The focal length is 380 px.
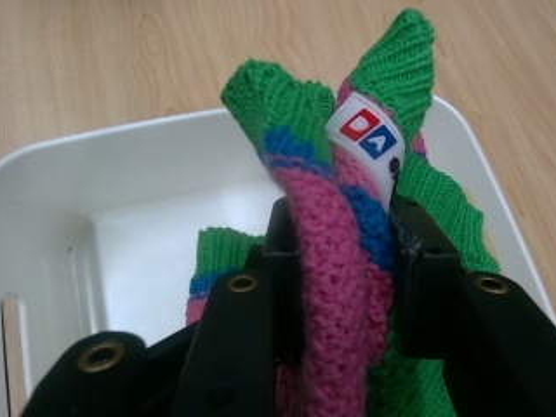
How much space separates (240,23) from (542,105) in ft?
1.077

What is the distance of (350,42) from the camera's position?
0.370 m

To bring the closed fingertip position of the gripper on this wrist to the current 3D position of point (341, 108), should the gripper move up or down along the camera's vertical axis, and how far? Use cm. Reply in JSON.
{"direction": "up", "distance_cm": 3.5}

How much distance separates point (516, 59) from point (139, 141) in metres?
0.408

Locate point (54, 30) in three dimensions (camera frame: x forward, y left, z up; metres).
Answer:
(0.328, 0.185, 0.149)

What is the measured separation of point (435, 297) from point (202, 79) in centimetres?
30.6

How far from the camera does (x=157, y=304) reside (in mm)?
269

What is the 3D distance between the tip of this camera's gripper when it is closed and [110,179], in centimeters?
18.2

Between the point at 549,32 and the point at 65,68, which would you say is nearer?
the point at 65,68

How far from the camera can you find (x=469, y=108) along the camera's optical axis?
14.49 inches

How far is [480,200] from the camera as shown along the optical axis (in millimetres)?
251

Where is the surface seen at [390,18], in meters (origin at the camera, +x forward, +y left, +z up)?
(0.388, -0.118, 0.201)

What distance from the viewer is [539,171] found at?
0.358 m

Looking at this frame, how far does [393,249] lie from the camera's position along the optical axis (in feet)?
0.279

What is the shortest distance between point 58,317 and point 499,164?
38.4 centimetres

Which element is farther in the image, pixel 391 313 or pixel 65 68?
pixel 65 68

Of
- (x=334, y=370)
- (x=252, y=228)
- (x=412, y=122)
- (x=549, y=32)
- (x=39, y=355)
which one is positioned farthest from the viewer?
(x=549, y=32)

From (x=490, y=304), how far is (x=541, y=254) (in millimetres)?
339

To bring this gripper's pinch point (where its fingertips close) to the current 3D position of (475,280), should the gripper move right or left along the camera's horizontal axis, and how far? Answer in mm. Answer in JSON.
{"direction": "right", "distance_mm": 20}

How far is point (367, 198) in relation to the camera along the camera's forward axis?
9.2 centimetres

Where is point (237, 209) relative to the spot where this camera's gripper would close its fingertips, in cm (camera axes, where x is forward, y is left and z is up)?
(18.6, 4.9, 0.6)

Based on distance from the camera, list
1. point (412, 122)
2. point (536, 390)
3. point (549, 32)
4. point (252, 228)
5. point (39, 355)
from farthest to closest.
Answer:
point (549, 32) > point (252, 228) > point (39, 355) > point (412, 122) > point (536, 390)

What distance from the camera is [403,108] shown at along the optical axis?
0.107m

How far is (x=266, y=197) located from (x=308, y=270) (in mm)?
229

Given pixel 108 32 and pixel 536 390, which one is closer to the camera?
pixel 536 390

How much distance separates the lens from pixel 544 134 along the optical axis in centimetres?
37.3

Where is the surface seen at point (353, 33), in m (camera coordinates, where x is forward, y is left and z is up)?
(0.374, -0.077, 0.176)
